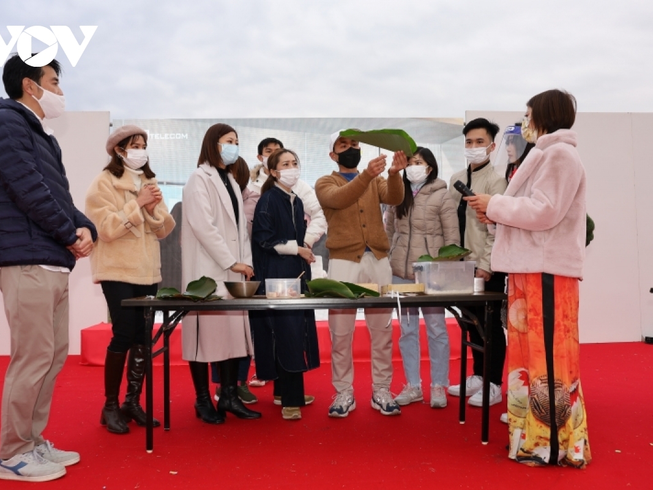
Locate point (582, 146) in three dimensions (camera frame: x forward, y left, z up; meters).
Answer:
(6.20, -2.59, 1.00)

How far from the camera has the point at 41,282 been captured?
2.35 metres

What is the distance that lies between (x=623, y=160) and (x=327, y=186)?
13.6ft

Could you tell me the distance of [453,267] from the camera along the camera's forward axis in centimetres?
273

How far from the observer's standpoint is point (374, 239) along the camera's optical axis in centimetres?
348

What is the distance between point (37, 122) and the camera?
2.46 m

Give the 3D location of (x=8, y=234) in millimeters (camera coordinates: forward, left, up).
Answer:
(2308, 1214, 41)

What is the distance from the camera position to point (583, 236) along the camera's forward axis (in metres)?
2.51

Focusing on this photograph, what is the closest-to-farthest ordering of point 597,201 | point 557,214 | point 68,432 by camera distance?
1. point 557,214
2. point 68,432
3. point 597,201

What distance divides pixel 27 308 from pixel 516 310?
198 centimetres

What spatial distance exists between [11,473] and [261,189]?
6.21ft

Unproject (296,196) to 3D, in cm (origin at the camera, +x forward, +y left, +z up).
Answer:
(359, 18, 29)

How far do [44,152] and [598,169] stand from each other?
5439 mm

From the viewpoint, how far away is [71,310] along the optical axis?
581 centimetres

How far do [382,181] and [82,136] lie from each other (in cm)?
362

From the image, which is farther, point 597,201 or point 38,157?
point 597,201

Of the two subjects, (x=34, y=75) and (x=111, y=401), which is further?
(x=111, y=401)

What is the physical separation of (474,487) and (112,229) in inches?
78.6

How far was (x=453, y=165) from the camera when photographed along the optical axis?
6.33m

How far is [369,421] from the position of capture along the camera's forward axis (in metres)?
3.21

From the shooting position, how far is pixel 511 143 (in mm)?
3481

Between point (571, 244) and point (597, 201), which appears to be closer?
point (571, 244)

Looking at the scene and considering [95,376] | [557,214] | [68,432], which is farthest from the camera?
[95,376]
